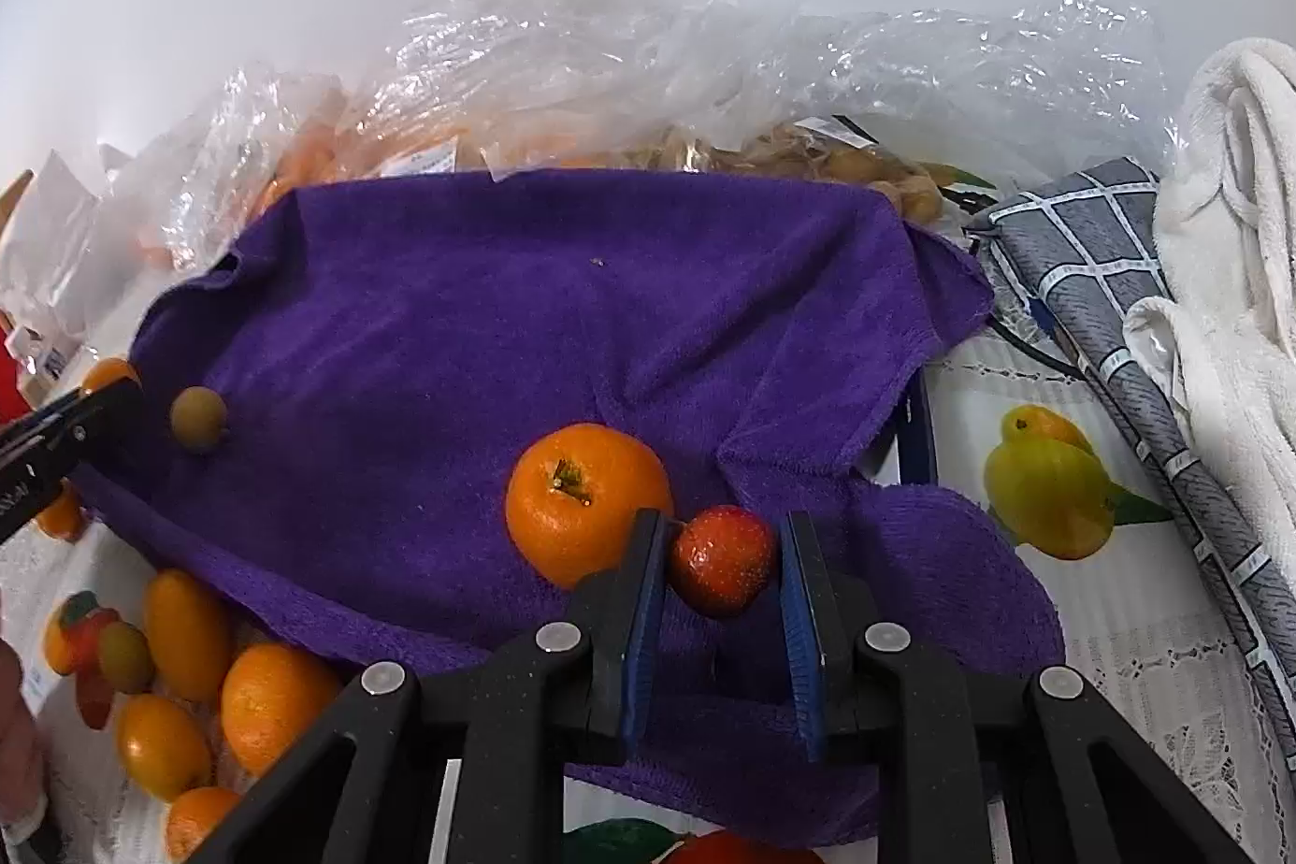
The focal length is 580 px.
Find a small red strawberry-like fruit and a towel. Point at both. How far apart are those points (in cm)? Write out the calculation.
Small red strawberry-like fruit: at (723, 549), depth ≈ 10.6 cm
Towel: at (385, 338), depth ≈ 20.9 cm
Gap in the image plane ≈ 14.8 cm
Depth gap = 20.9 - 10.6 = 10.3 cm
Distance = √(gap in the image plane² + depth gap²) = √(14.8² + 10.3²) = 18.0 cm
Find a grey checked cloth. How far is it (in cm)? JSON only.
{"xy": [1076, 250], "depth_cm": 20.0}
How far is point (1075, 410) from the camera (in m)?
0.191
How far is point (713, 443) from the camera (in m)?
0.174
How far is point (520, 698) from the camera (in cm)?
6.2
